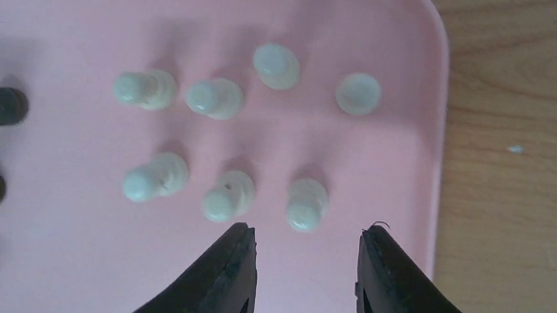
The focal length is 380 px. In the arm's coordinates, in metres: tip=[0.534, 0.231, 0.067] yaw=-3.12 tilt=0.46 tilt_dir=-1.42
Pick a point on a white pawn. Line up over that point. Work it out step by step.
White pawn: at (151, 90)
Spot straight below the gripper: (315, 221)
Error right in the image ≈ -0.058 m
Error up in the image ≈ 0.042 m
Image right, in the arm's axes = (cos(yaw), sin(yaw)) = (cos(-3.12), sin(-3.12)) = (-1.000, -0.022)
Image up, in the arm's axes = (-sin(yaw), cos(yaw)) = (0.022, -1.000)
Move = error right × image right + error up × image up = -0.058 × (-1.000, -0.022) + 0.042 × (0.022, -1.000) = (0.059, -0.041) m
Target = tip + move = (0.534, 0.231) + (0.059, -0.041) = (0.593, 0.190) m
Distance to move = √(0.059² + (-0.041)²) = 0.072 m
Lined up before the move (within 0.02 m)? 0.072 ≥ 0.02, so no
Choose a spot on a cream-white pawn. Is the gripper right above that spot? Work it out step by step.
Cream-white pawn: at (227, 200)
Spot straight below the gripper: (315, 221)
Error right in the image ≈ -0.028 m
Error up in the image ≈ 0.007 m
Image right, in the arm's axes = (cos(yaw), sin(yaw)) = (cos(-3.12), sin(-3.12)) = (-1.000, -0.022)
Image up, in the arm's axes = (-sin(yaw), cos(yaw)) = (0.022, -1.000)
Move = error right × image right + error up × image up = -0.028 × (-1.000, -0.022) + 0.007 × (0.022, -1.000) = (0.028, -0.006) m
Target = tip + move = (0.534, 0.231) + (0.028, -0.006) = (0.562, 0.225) m
Distance to move = √(0.028² + (-0.006)²) = 0.029 m
Lined up (within 0.02 m)? 0.029 ≥ 0.02, so no
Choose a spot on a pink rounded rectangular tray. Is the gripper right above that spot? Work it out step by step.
Pink rounded rectangular tray: at (88, 16)
Spot straight below the gripper: (315, 221)
Error right in the image ≈ -0.092 m
Error up in the image ≈ 0.073 m
Image right, in the arm's axes = (cos(yaw), sin(yaw)) = (cos(-3.12), sin(-3.12)) = (-1.000, -0.022)
Image up, in the arm's axes = (-sin(yaw), cos(yaw)) = (0.022, -1.000)
Move = error right × image right + error up × image up = -0.092 × (-1.000, -0.022) + 0.073 × (0.022, -1.000) = (0.094, -0.071) m
Target = tip + move = (0.534, 0.231) + (0.094, -0.071) = (0.628, 0.160) m
Distance to move = √(0.094² + (-0.071)²) = 0.118 m
Lined up (within 0.02 m)? 0.118 ≥ 0.02, so no
